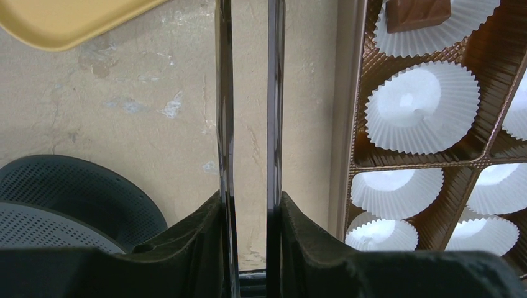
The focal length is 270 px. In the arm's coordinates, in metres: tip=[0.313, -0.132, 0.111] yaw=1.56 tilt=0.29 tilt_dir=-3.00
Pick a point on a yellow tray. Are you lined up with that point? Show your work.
Yellow tray: pixel (51, 24)
Where the gripper would land: (263, 116)
Gap right in the picture ~ -0.146 m
Gap up in the picture ~ 0.075 m
Picture right, in the arm's axes = (cos(yaw), sin(yaw)) = (cos(1.56), sin(1.56)) = (0.011, 1.000)
Picture up, in the arm's axes = (-sin(yaw), cos(yaw)) = (-1.000, 0.011)
Move = gap right * picture right + gap up * picture up = -0.146 * (0.011, 1.000) + 0.075 * (-1.000, 0.011) = (-0.077, -0.145) m
New position = tip + move = (0.313, -0.132) + (-0.077, -0.145) = (0.236, -0.277) m
Distance to move = sqrt((-0.077)**2 + (-0.145)**2) = 0.164 m
Lined up (within 0.02 m)? 0.164 >= 0.02, so no
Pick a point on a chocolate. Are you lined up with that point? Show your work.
Chocolate: pixel (412, 15)
Where the gripper would land: (263, 116)
Gap right in the picture ~ 0.095 m
Gap up in the picture ~ 0.084 m
Picture right, in the arm's axes = (cos(yaw), sin(yaw)) = (cos(1.56), sin(1.56)) = (0.011, 1.000)
Picture up, in the arm's axes = (-sin(yaw), cos(yaw)) = (-1.000, 0.011)
Move = gap right * picture right + gap up * picture up = 0.095 * (0.011, 1.000) + 0.084 * (-1.000, 0.011) = (-0.083, 0.096) m
New position = tip + move = (0.313, -0.132) + (-0.083, 0.096) = (0.230, -0.036) m
Distance to move = sqrt((-0.083)**2 + 0.096**2) = 0.127 m
Lined up (within 0.02 m)? 0.127 >= 0.02, so no
